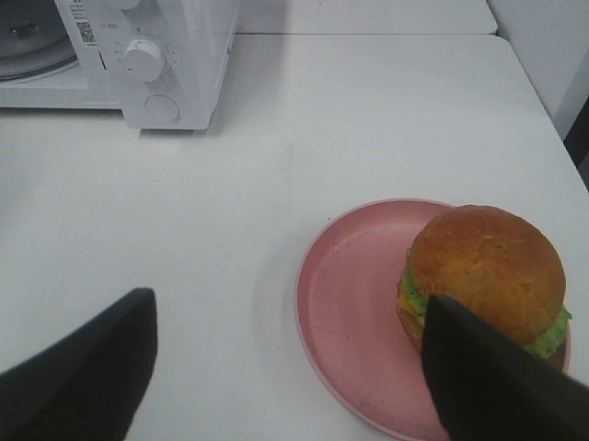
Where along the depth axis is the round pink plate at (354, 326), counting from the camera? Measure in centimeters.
37.1
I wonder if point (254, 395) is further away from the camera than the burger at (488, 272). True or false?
true
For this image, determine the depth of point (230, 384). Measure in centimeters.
34.5
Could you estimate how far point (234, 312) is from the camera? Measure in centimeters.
38.3
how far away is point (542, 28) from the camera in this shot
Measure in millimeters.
560
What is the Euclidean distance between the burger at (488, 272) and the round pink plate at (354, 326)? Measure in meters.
0.120
